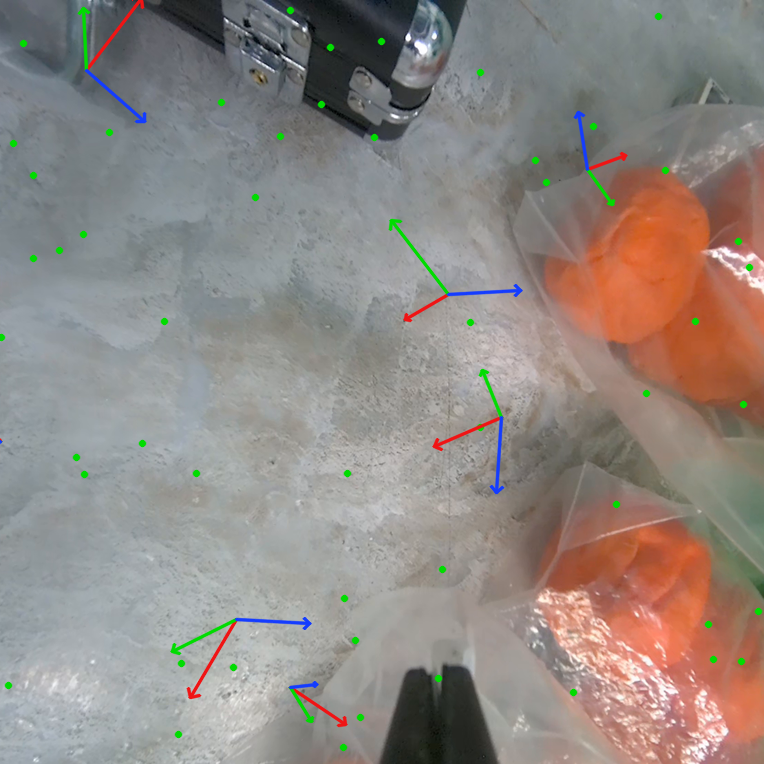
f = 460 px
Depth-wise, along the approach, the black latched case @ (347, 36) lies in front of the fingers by 11.1 centimetres.
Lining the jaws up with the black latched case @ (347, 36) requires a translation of 2.6 centimetres left and 12.2 centimetres up.
